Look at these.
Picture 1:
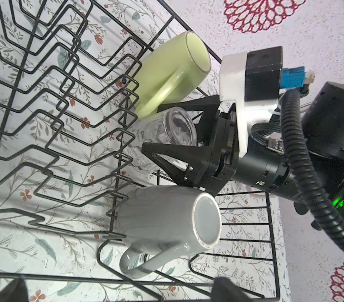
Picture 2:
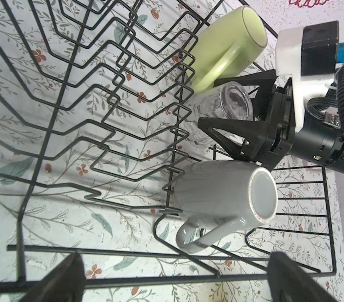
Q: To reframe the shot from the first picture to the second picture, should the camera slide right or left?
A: left
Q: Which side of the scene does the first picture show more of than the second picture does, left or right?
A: right
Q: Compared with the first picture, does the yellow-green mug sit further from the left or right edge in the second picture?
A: left
